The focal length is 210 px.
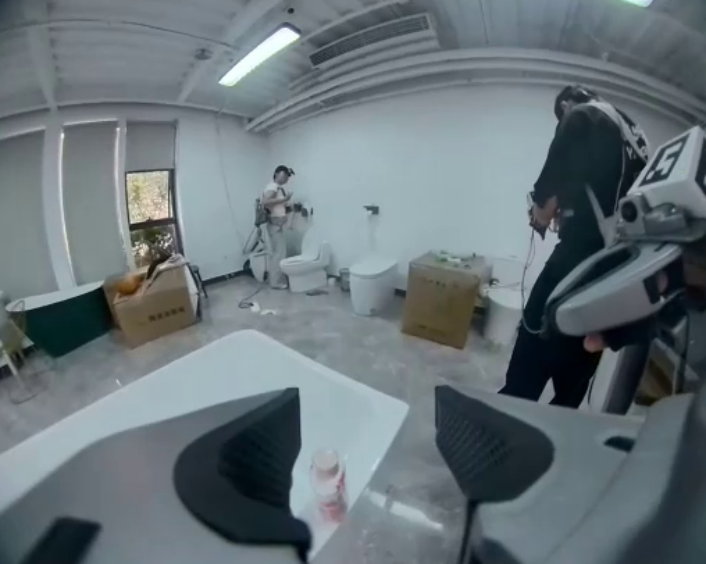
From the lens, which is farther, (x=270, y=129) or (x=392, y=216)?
(x=270, y=129)

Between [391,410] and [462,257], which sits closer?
[391,410]

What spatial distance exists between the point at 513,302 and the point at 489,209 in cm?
99.8

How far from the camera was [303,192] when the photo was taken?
10.454ft

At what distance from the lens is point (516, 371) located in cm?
66.9

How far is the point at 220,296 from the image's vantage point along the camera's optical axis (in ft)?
8.87

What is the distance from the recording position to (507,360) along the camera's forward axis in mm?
1396

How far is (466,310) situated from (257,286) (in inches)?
110.75

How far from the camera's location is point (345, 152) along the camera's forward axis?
8.497ft

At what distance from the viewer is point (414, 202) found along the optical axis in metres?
2.27

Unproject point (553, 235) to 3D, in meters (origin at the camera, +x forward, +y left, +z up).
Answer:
(1.511, -1.952, 0.476)

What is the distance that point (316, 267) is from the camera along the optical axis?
293.4 centimetres

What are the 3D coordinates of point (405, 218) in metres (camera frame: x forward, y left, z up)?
(2.393, -0.615, 0.761)

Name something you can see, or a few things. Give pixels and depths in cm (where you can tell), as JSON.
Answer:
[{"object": "small pink-and-white bottle", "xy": [328, 481]}, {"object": "white bathtub", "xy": [191, 395], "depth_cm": 55.7}]

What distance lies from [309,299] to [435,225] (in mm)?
1765

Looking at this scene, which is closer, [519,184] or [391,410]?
[391,410]

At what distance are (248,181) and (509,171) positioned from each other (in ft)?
12.64

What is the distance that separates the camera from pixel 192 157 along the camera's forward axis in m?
2.52
